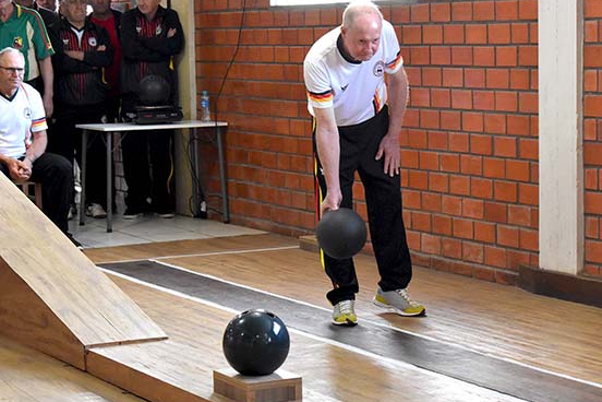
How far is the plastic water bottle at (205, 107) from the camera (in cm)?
911.7
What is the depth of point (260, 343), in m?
4.203
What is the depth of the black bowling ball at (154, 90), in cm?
896.9
